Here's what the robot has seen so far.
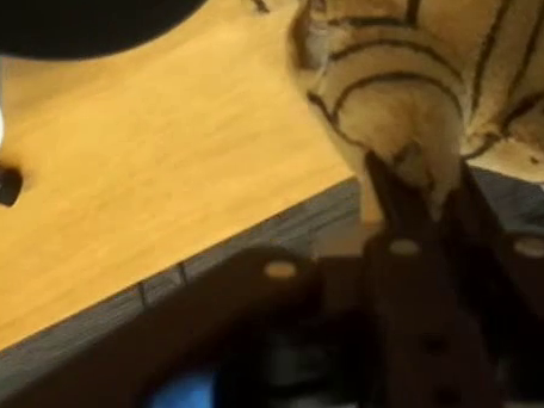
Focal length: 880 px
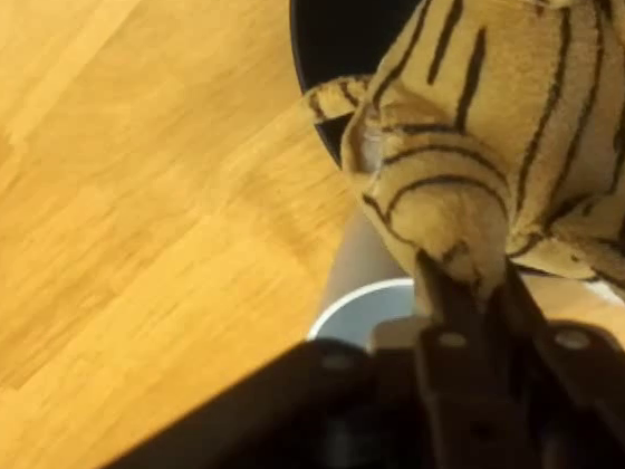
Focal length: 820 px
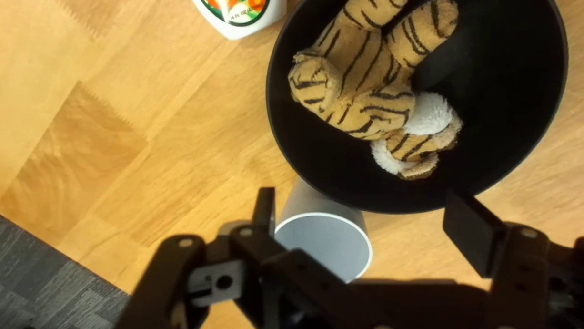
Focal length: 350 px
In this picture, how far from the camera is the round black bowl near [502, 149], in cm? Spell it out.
Twenty-three centimetres.
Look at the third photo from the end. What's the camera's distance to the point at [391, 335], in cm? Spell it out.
Ten centimetres.
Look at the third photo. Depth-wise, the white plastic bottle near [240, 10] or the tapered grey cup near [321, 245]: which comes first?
The white plastic bottle.
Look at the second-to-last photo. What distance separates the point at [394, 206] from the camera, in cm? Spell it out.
Sixteen centimetres.
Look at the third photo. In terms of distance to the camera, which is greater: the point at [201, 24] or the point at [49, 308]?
The point at [49, 308].
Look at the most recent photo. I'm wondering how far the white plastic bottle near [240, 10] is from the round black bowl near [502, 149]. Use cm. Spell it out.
Nineteen centimetres.
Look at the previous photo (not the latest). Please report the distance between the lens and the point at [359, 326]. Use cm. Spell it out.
Thirty-one centimetres.
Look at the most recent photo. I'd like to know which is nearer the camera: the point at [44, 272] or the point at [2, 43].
The point at [2, 43].
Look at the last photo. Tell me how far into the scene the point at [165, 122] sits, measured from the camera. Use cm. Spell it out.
Thirty-two centimetres.
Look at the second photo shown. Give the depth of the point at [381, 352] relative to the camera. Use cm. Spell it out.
Thirteen centimetres.
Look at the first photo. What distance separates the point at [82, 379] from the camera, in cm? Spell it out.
Ten centimetres.
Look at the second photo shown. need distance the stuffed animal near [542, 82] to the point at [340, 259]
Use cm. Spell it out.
Fifteen centimetres.
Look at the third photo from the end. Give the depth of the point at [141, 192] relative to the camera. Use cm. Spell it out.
Fifty-five centimetres.
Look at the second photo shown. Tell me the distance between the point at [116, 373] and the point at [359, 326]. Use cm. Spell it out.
Seventeen centimetres.
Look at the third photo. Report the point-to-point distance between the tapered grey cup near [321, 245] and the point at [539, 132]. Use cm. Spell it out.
Eighteen centimetres.
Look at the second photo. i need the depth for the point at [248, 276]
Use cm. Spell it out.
Thirty-eight centimetres.
